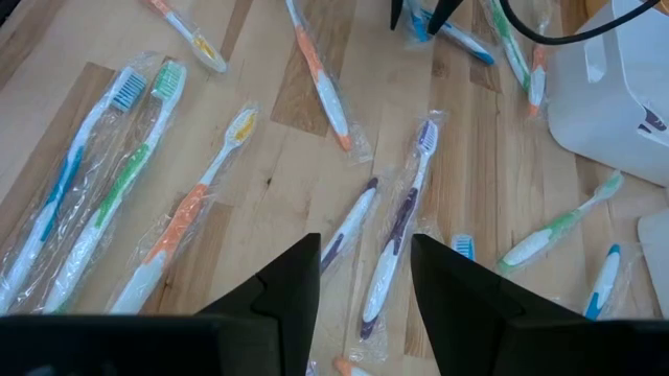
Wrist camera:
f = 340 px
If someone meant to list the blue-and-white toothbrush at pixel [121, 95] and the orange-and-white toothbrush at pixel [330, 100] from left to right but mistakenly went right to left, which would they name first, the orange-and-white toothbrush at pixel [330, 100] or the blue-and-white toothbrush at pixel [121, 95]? the orange-and-white toothbrush
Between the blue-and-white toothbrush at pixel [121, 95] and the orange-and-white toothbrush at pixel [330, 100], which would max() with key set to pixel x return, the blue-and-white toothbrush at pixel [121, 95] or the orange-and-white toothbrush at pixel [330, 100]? the orange-and-white toothbrush
